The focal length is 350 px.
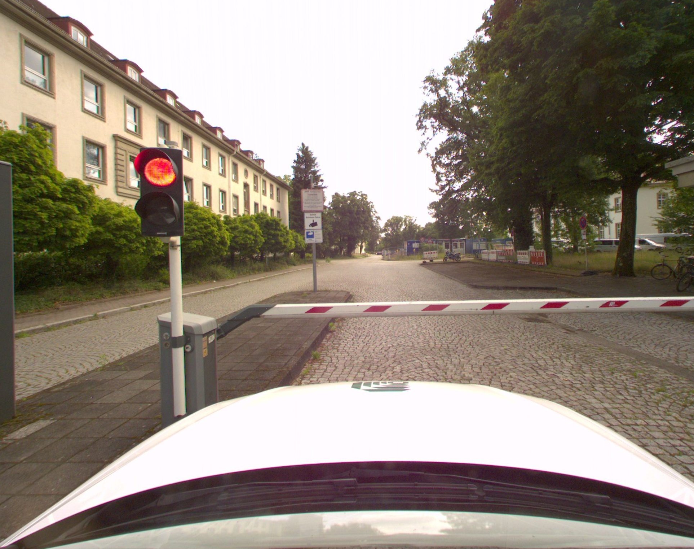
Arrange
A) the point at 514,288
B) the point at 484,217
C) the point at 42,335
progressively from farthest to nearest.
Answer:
the point at 484,217 → the point at 514,288 → the point at 42,335

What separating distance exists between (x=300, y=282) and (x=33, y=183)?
36.3 ft

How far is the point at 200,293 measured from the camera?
16800 millimetres

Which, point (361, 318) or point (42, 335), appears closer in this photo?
point (361, 318)

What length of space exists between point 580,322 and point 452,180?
33.4 metres

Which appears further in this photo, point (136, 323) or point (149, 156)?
point (136, 323)

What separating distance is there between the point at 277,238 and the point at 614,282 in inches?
971

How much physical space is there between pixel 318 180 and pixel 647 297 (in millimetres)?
47992

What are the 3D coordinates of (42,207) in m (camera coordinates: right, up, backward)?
(-8.29, 1.85, -10.22)

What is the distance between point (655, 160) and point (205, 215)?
70.5 feet

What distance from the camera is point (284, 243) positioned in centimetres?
3199

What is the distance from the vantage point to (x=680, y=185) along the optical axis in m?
9.34

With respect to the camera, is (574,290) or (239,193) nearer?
(574,290)

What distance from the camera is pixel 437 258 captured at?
4814 centimetres

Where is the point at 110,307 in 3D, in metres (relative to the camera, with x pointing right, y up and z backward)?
(-7.72, -1.03, -12.36)

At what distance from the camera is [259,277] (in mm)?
24728

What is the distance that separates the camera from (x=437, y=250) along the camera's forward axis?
2159 inches

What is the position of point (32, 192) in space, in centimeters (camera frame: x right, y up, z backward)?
(-827, 217, -986)

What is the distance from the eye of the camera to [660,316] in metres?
7.24

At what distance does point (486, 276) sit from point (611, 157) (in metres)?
8.91

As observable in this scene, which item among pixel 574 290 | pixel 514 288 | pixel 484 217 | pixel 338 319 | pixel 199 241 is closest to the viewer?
pixel 338 319

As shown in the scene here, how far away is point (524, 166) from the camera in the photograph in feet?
50.6

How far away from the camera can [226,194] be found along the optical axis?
3518 cm
